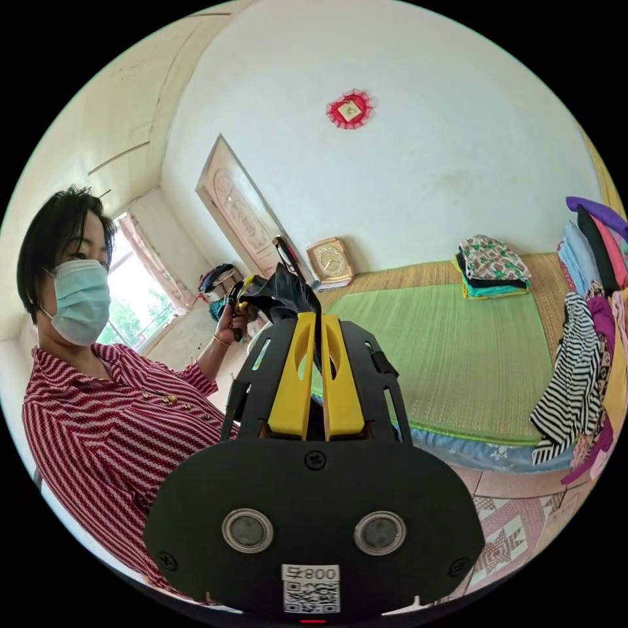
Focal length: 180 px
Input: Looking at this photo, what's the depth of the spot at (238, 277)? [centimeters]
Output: Close to 237.7 centimeters.
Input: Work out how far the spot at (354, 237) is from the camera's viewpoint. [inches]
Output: 48.3 inches.
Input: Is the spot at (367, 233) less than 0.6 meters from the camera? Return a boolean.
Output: false
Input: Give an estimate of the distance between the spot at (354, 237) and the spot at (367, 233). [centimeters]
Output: The distance is about 10.7 centimeters.
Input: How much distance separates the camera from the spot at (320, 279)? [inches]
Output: 62.5 inches or so.
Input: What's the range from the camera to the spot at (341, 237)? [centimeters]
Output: I'd say 129.3 centimeters.
